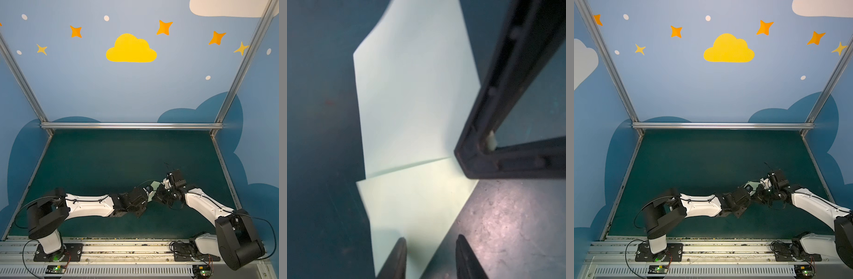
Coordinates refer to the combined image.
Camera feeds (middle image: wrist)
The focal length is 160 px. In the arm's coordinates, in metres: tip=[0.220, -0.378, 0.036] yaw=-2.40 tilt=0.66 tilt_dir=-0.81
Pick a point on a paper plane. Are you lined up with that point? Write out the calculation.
Paper plane: pixel (415, 108)
Going straight down, the gripper lands at: (429, 227)
Error right in the image ≈ -0.013 m
Error up in the image ≈ 0.085 m
Image right, in the arm's axes = (cos(yaw), sin(yaw)) = (cos(-2.40), sin(-2.40)) = (-0.737, -0.675)
Image up, in the arm's axes = (-sin(yaw), cos(yaw)) = (0.675, -0.737)
Move = error right × image right + error up × image up = -0.013 × (-0.737, -0.675) + 0.085 × (0.675, -0.737) = (0.067, -0.054) m
New position = tip + move = (0.220, -0.378) + (0.067, -0.054) = (0.287, -0.432) m
Length of the move = √(0.067² + (-0.054)²) = 0.086 m
Lined up (within 0.02 m)? 0.086 ≥ 0.02, so no
